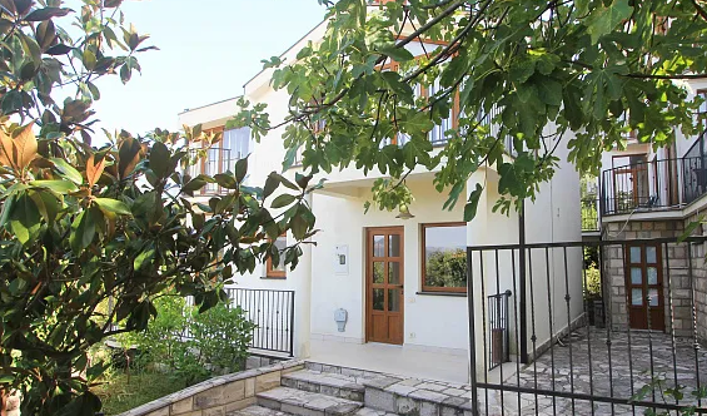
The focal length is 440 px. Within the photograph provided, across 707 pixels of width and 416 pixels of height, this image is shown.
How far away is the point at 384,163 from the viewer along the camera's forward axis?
2239mm

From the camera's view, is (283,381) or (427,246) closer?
(283,381)

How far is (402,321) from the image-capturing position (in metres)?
8.37

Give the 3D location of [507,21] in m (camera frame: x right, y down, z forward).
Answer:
(0.62, -0.73, 1.74)

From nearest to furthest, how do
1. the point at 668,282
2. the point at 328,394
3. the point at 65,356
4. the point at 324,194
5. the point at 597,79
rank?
the point at 597,79, the point at 65,356, the point at 668,282, the point at 328,394, the point at 324,194

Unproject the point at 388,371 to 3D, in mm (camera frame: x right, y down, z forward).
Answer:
(538, 2459, 6353)

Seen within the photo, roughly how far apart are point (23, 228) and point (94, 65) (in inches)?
66.4

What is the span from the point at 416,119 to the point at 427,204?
6051 mm

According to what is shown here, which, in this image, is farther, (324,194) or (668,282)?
(324,194)

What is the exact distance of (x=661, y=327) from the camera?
10.3 meters

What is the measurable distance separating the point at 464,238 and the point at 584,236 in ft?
25.6

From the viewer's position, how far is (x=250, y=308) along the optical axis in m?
8.64

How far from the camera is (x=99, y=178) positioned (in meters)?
1.54

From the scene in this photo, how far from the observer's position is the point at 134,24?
2.68 meters

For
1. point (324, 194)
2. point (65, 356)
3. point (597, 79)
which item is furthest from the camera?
point (324, 194)

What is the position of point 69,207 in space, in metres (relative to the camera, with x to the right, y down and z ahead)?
(-0.87, 0.00, 1.44)

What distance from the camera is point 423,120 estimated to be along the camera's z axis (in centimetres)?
220

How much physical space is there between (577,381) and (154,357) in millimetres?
6164

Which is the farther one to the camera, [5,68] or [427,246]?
[427,246]

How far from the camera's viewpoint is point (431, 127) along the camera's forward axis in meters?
2.22

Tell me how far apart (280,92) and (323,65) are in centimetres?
742

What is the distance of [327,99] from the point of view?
2.74 metres

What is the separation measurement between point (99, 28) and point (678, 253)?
36.7 feet
